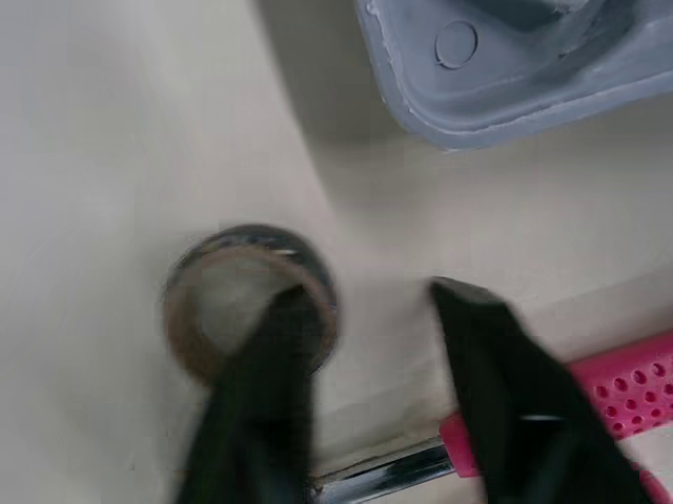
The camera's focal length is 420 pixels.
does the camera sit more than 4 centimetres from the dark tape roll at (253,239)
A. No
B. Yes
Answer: B.
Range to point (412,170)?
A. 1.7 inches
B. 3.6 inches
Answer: B.
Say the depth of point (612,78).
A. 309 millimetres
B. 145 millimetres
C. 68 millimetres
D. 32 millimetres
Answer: C.
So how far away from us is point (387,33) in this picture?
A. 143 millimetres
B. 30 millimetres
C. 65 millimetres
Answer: C.
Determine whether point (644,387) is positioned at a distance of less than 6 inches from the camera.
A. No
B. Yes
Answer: B.
